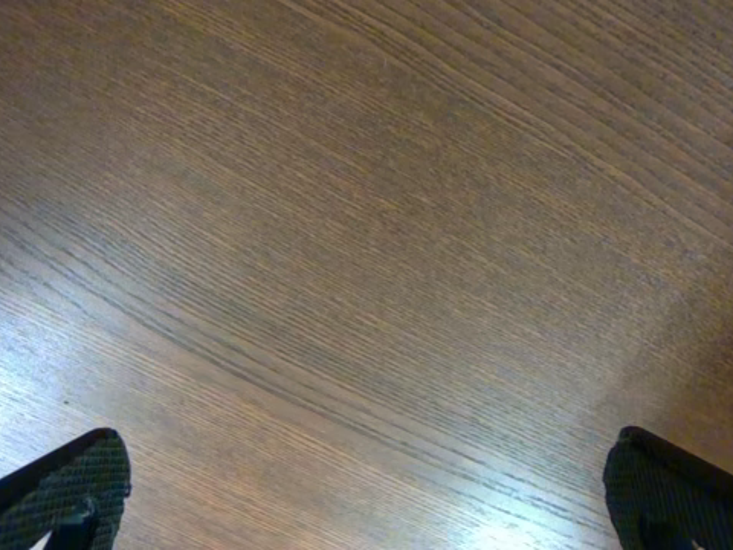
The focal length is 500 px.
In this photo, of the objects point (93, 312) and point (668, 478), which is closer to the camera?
point (668, 478)

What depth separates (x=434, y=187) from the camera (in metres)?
0.22

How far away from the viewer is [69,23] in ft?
0.70

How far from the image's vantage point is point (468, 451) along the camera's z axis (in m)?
0.25

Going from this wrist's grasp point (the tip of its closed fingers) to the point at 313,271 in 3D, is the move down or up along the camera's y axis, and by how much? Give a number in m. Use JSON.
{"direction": "up", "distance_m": 0.036}

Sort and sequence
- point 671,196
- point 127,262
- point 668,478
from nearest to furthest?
point 668,478
point 671,196
point 127,262

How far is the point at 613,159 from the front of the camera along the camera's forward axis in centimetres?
21.1

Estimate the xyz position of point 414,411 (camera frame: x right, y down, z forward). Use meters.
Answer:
(0.024, 0.068, 0.248)

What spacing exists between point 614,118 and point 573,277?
0.07 m

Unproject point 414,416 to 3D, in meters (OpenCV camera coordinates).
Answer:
(0.024, 0.071, 0.249)

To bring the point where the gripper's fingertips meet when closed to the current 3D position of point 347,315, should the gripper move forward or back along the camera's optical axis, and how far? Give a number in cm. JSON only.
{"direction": "forward", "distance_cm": 14.2}

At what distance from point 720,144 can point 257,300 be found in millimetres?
216

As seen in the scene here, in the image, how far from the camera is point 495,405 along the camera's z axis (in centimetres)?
24.4

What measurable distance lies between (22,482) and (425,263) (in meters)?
0.18

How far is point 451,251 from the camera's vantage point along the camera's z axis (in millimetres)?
226

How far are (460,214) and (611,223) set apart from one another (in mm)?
67

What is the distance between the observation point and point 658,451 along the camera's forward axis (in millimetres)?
79

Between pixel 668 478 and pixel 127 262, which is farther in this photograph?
pixel 127 262

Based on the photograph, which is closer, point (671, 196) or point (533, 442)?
point (671, 196)

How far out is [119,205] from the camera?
0.758 ft

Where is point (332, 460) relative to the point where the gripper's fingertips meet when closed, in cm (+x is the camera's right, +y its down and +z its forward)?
(-1.9, 6.3, 16.3)

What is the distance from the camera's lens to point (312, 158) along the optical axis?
0.22m

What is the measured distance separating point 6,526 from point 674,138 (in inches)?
9.67

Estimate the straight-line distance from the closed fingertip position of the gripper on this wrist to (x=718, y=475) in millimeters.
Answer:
56

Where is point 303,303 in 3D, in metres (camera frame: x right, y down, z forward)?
(-0.030, 0.013, 0.237)

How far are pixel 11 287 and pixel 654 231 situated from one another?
0.30 metres

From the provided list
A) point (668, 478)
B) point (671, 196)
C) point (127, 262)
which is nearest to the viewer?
point (668, 478)
